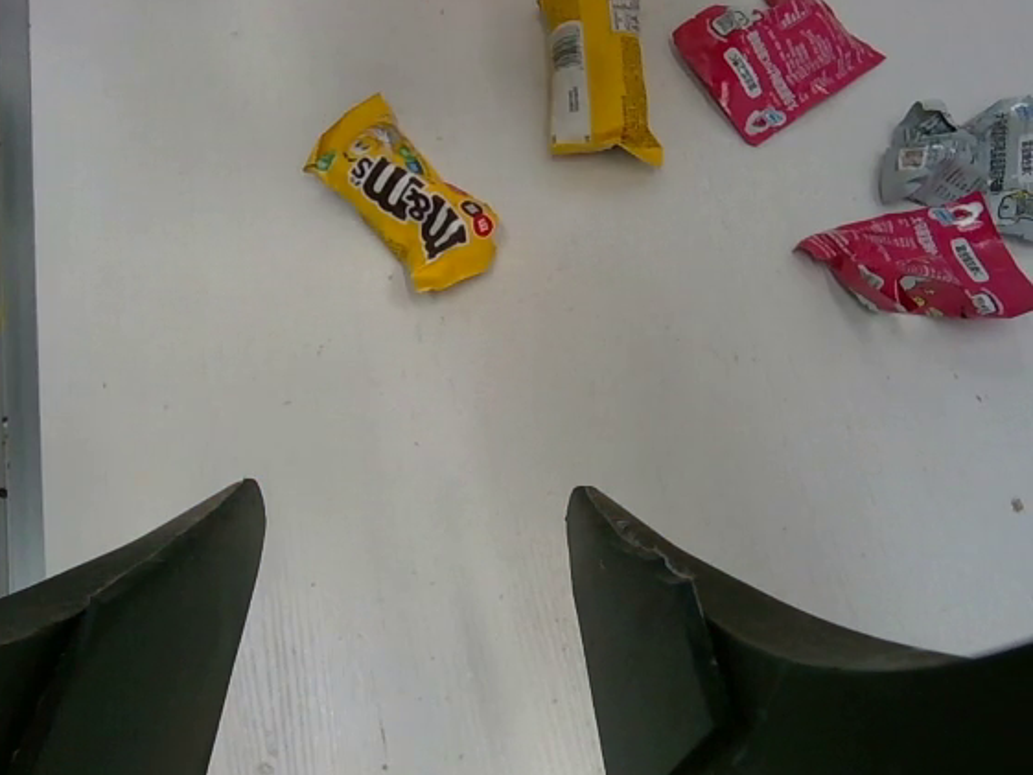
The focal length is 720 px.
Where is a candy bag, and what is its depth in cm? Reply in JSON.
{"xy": [772, 63], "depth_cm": 41.2}
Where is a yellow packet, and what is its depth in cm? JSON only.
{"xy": [429, 223], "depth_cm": 37.8}
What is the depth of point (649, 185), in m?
0.410
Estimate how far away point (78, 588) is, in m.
0.090
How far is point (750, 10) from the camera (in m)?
0.418
